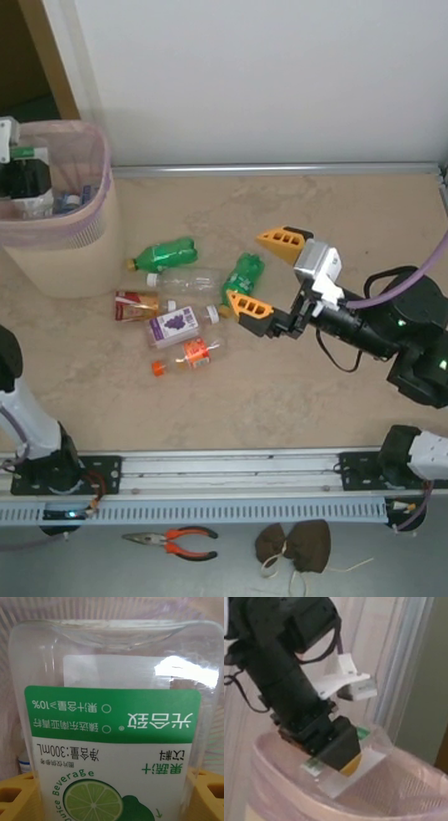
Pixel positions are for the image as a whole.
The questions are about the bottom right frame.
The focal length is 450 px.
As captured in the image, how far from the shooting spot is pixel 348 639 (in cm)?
87.3

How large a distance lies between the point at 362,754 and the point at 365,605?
0.39 m

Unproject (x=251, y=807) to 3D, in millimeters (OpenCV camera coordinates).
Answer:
(-109, 128, 573)

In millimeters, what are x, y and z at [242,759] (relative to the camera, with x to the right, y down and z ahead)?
(-177, 96, 839)

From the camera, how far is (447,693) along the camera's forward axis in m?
2.52

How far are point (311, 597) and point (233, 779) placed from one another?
0.45 m

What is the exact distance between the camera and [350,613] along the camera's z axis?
0.85 m

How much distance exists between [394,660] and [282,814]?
51.9 cm

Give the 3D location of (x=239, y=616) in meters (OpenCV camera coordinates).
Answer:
(-0.094, -0.090, 0.432)

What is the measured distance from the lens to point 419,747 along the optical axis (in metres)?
2.61

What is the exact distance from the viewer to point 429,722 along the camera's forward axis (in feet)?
8.41

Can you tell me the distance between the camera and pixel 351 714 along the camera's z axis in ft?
3.06

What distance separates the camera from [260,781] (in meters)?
0.54

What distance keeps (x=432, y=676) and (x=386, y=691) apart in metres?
1.74

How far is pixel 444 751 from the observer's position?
231.5 cm

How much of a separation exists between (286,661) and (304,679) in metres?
0.04

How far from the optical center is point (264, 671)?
0.49 metres
